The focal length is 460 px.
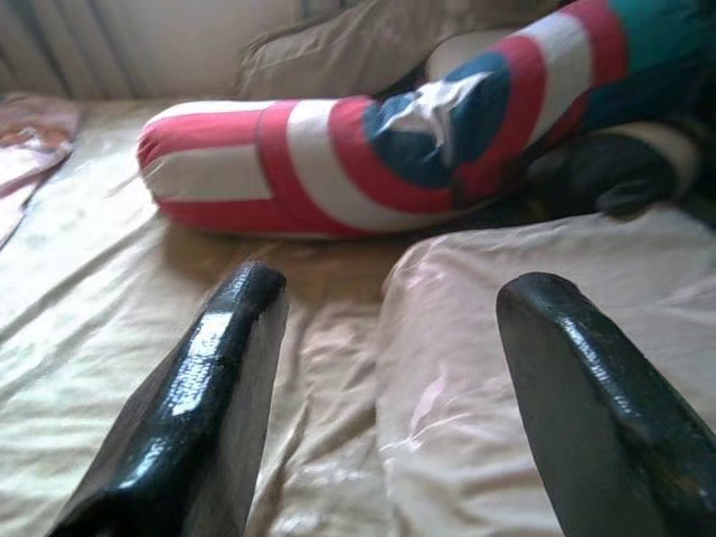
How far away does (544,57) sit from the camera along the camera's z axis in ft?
1.940

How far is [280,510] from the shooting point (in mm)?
411

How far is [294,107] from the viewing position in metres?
0.653

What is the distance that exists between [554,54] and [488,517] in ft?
1.847

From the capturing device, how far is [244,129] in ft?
2.110

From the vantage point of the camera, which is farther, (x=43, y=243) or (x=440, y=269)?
(x=43, y=243)

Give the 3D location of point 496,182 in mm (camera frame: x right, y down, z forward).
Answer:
(190, -123, 636)

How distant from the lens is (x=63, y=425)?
0.489m

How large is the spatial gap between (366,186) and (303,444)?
13.36 inches

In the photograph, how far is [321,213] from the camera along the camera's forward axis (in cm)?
64.8

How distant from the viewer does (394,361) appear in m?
0.474

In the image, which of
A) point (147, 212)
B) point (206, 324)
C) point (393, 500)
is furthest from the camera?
point (147, 212)

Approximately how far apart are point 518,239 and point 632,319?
0.159 metres

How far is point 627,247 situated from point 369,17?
865 mm

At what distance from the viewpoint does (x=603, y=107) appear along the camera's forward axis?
1.956ft

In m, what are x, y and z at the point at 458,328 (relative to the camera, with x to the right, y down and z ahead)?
(0.095, 0.058, 0.445)

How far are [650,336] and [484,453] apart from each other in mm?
189

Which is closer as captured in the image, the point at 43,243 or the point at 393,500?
the point at 393,500

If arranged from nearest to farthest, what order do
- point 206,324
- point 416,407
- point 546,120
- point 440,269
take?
point 206,324, point 416,407, point 440,269, point 546,120

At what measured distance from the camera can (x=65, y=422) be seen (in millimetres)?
492

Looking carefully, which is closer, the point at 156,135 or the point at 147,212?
the point at 156,135

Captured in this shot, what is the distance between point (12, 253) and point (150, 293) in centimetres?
28.7

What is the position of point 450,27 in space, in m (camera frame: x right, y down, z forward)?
(0.200, -0.552, 1.014)
